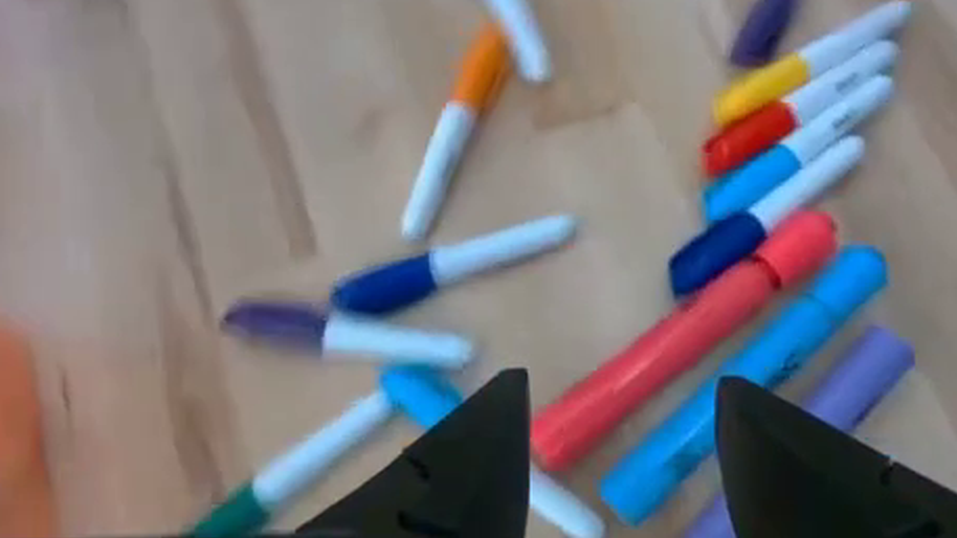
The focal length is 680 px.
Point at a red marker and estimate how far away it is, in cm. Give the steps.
Pixel: (685, 333)
Edges: (666, 318), (699, 358)
Span in the image = sqrt((699 - 666)**2 + (358 - 318)**2) = 52 px
Physical span ~ 1.7 cm
Depth = focal length * physical span / span in the image = 680 * 1.7 / 52 = 22.2 cm
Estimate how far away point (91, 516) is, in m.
0.23
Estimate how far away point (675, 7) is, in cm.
27.0
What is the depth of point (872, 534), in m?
0.06
